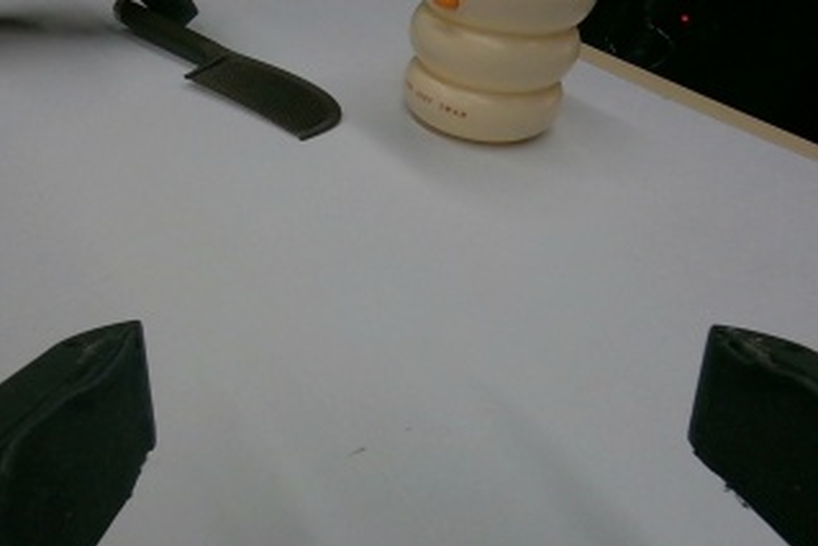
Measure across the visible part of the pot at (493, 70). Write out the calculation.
Physical size ≈ 9.4 cm
Edges: (406, 71), (565, 71)
Size in the image = 565 − 406 = 159 px
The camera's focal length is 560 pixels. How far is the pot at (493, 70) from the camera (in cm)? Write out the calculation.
Depth = focal length × physical size / size in the image = 560 × 9.4 / 159 = 33.1 cm
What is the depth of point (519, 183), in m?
0.311
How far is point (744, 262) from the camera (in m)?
0.274
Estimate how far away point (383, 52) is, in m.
0.439
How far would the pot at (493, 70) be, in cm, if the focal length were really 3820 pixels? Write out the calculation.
Depth = focal length × physical size / size in the image = 3820 × 9.4 / 159 = 225.8 cm
